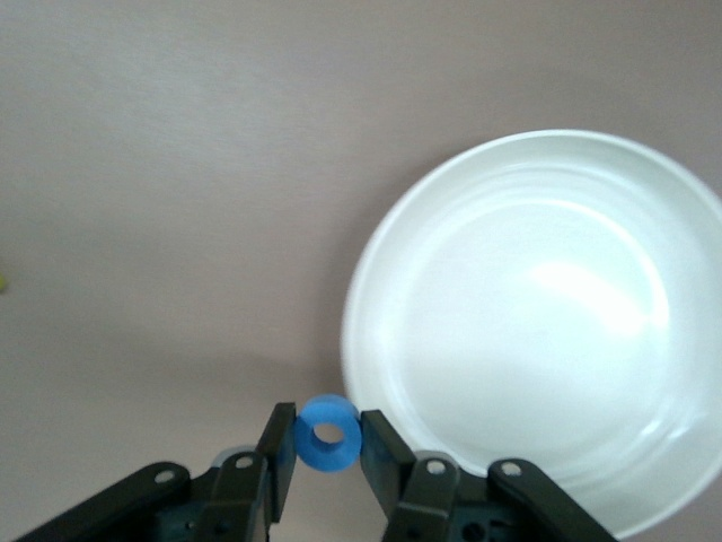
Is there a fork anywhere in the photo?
No, there's no fork.
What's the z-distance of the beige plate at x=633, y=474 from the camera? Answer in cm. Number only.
22
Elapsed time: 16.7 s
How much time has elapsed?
16.7 s
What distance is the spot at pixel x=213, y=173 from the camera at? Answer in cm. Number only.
23
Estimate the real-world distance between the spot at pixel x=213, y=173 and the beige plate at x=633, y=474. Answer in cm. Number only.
27
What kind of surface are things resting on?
A plain greyish-beige surface
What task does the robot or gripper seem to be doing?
It seems to be moving a small blue ring, perhaps to or from the white dish.
